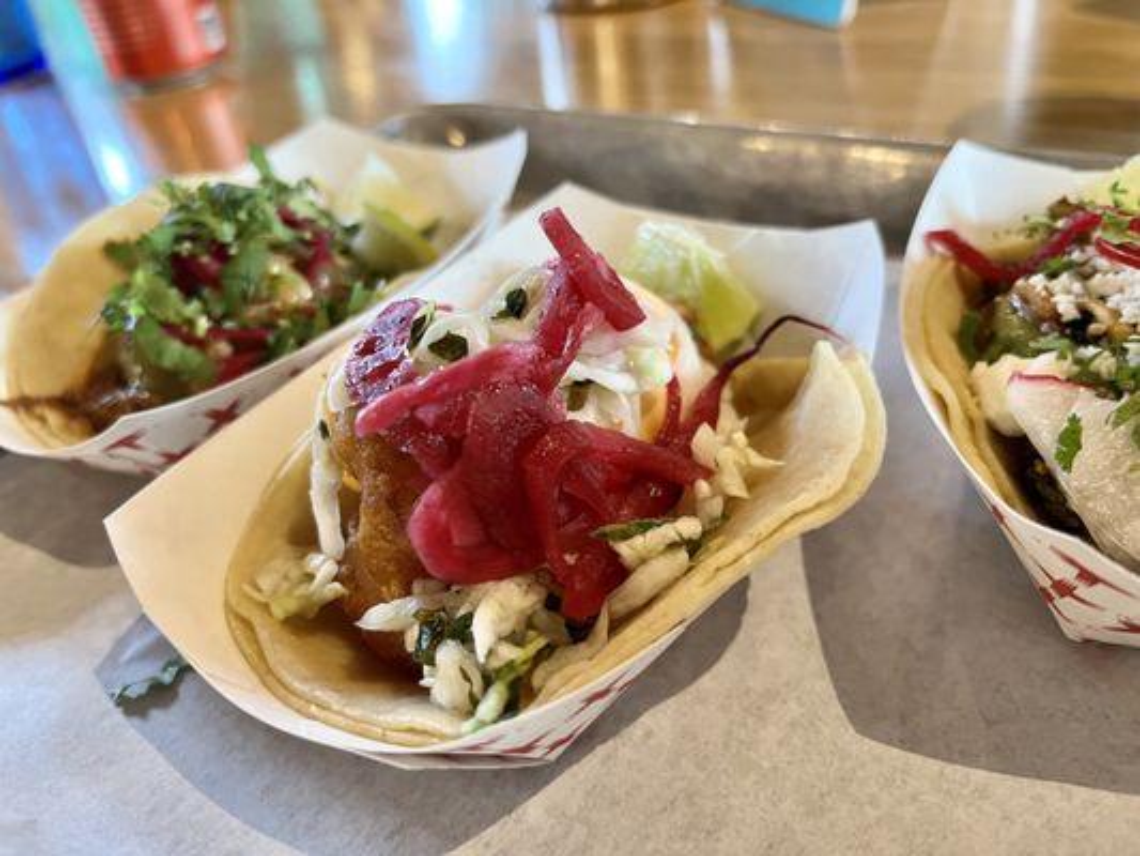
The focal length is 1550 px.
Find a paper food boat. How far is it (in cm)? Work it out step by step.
Pixel: (255, 444)
Endpoints: (172, 636), (871, 225)
Size in the image = √((871 - 172)² + (636 - 225)²) = 811 px
Physical size ≈ 15.1 cm
Depth = focal length · physical size / size in the image = 1550 · 15.1 / 811 = 28.9 cm
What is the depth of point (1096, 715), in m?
0.26
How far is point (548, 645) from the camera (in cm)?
25.8
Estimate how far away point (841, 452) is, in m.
0.26
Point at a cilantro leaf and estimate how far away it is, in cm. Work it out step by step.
Pixel: (152, 681)
Endpoints: (112, 700), (189, 664)
Size in the image = √((189 - 112)² + (700 - 664)²) = 85 px
Physical size ≈ 1.6 cm
Depth = focal length · physical size / size in the image = 1550 · 1.6 / 85 = 29.2 cm
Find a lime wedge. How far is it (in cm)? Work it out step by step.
Pixel: (694, 281)
Endpoints: (638, 232), (749, 330)
Size in the image = √((749 - 638)² + (330 - 232)²) = 148 px
Physical size ≈ 3.1 cm
Depth = focal length · physical size / size in the image = 1550 · 3.1 / 148 = 32.5 cm
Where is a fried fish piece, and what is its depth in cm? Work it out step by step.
Pixel: (377, 529)
Endpoints: (353, 409), (390, 662)
Size in the image = √((390 - 353)² + (662 - 409)²) = 256 px
Physical size ≈ 4.3 cm
Depth = focal length · physical size / size in the image = 1550 · 4.3 / 256 = 26.0 cm
